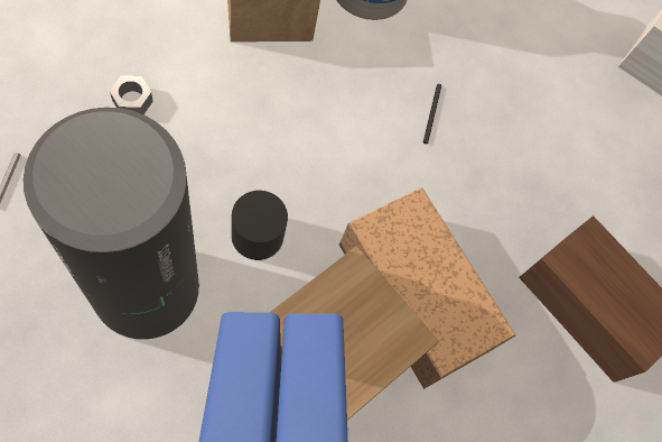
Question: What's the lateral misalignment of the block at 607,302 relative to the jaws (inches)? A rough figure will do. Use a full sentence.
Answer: The side-to-side move that centers the gripper on the block at 607,302 is 6 in right.

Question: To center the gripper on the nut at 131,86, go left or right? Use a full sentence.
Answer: Relative to my fingers, the nut at 131,86 is on my left.

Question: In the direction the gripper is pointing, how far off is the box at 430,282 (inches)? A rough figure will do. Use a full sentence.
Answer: Along the gripper's pointing direction, the box at 430,282 lies ahead of the fingertips by 7 in.

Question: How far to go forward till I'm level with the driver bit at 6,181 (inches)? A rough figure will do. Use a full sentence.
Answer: The approach depth from the fingertips to the driver bit at 6,181 is about 9 in.

